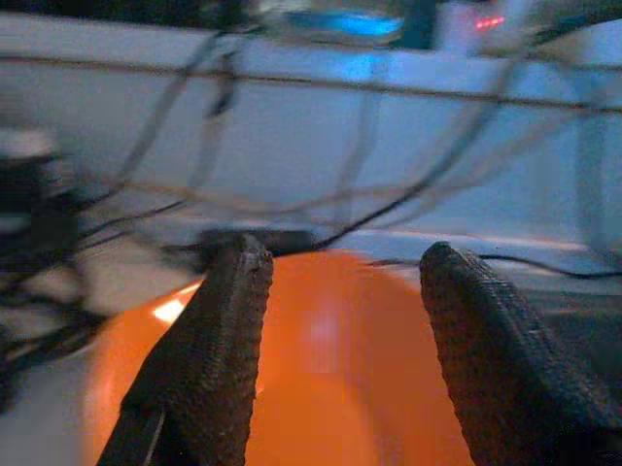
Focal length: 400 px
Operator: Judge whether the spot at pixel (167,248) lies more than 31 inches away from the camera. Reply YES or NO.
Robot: NO.
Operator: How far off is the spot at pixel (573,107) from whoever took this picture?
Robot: 16.3 inches.
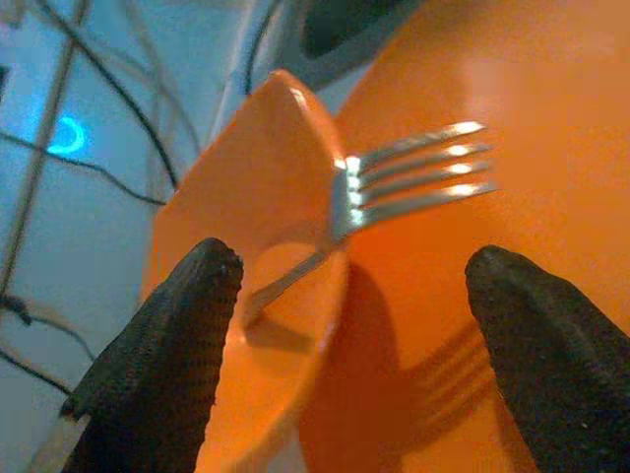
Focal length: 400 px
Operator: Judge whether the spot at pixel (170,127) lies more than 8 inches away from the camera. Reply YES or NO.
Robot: YES.
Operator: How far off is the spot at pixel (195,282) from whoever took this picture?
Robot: 3.1 inches.
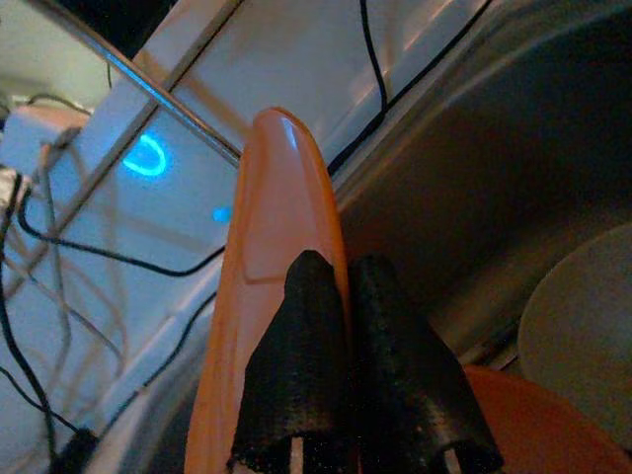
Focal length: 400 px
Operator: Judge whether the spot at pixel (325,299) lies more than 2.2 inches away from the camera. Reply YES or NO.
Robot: YES.
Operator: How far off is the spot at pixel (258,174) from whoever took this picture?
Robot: 7.6 inches.
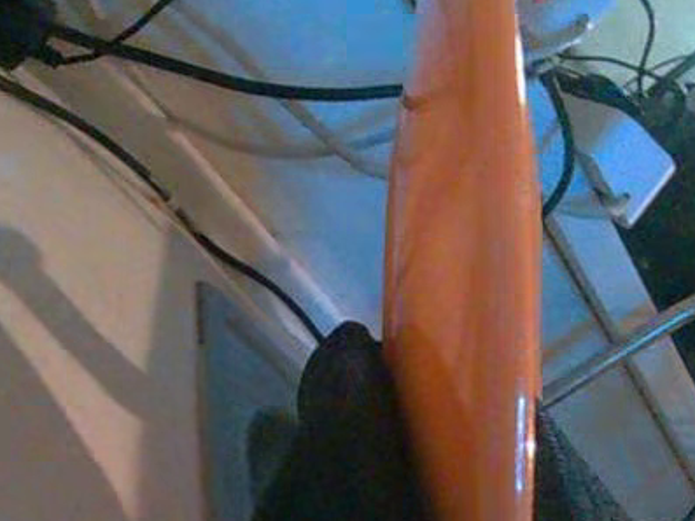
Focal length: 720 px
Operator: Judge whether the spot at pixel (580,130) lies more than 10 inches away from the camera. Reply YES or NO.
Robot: YES.
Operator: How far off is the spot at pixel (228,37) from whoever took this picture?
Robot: 16.3 inches.
